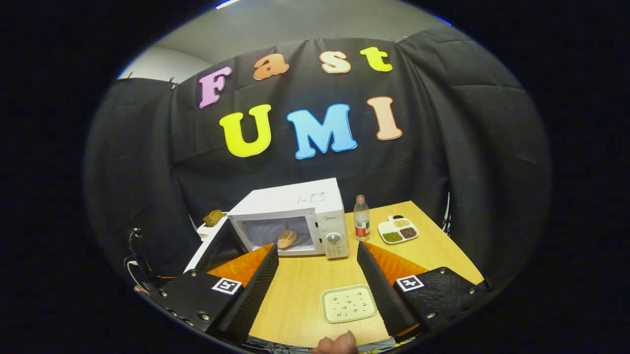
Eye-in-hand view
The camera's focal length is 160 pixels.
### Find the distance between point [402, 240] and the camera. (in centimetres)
~48.7 centimetres.

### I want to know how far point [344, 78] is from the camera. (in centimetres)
~69.2 centimetres.

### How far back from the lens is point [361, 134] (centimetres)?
~77.9 centimetres.

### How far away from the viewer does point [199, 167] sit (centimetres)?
~84.6 centimetres.

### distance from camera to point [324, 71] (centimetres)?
~68.1 centimetres.

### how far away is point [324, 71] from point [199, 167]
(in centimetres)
~104.5 centimetres.

